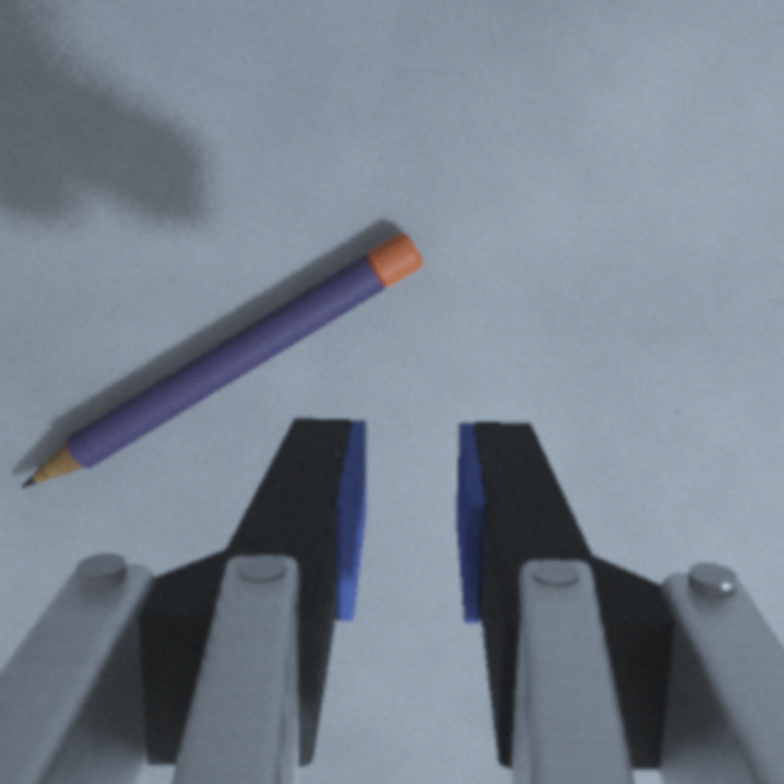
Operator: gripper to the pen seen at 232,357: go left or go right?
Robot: For the pen seen at 232,357, it's left.
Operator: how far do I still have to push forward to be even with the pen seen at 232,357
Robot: About 2.8 inches, forward only.
